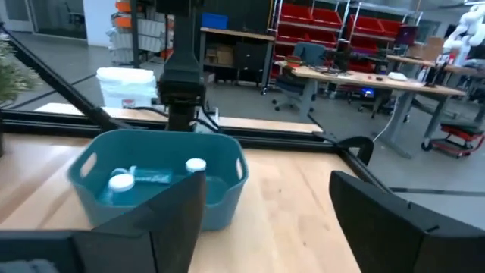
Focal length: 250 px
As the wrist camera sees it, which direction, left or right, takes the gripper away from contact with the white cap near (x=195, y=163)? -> Right.
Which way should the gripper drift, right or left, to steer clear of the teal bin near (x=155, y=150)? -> Right.
